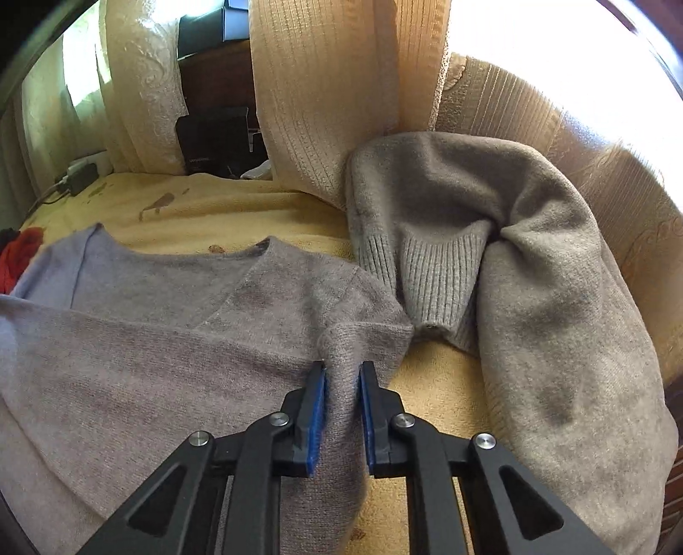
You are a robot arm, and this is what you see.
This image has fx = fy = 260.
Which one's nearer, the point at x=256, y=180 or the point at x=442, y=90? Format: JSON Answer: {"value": "point at x=442, y=90"}
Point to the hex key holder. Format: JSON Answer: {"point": null}
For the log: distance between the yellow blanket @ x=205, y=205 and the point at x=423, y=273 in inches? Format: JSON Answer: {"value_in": 7.7}
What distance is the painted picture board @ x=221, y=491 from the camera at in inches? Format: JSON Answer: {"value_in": null}
